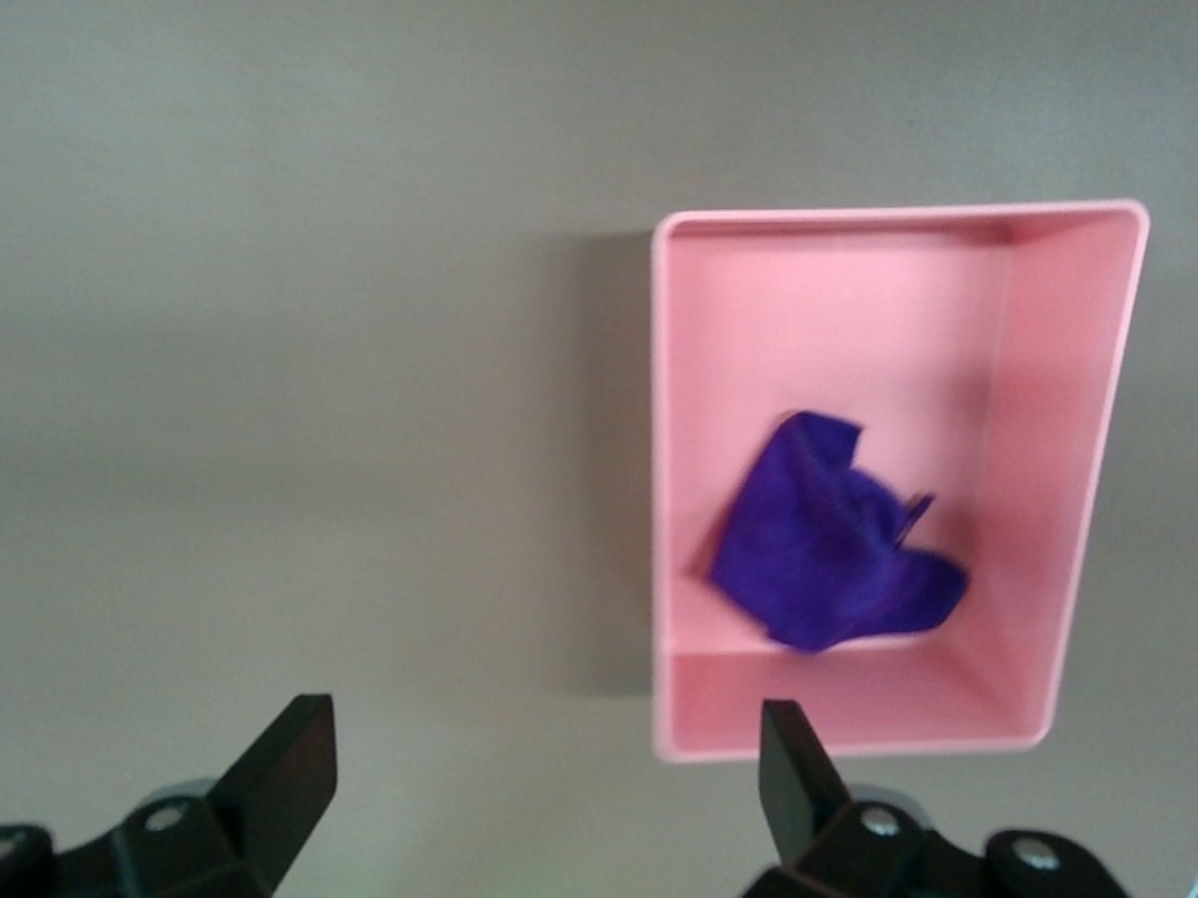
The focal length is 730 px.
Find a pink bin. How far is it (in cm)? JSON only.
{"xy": [963, 332], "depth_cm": 46.8}
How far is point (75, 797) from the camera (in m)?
0.571
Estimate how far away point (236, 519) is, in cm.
49.9
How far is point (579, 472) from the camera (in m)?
0.493
